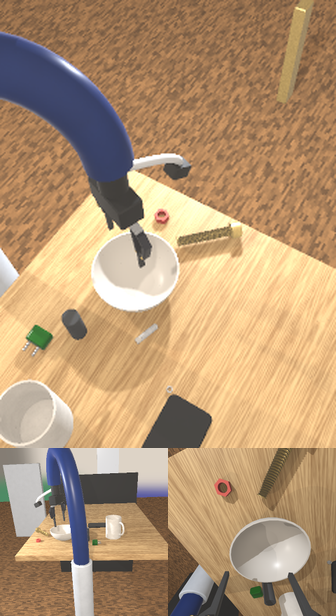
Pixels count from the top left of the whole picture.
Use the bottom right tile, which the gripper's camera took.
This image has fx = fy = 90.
To grasp the bolt, the jaws have to slide right.
To grasp the cylinder, the jaws have to slide right.
The distance from the fingertips to the plug is 199 mm.
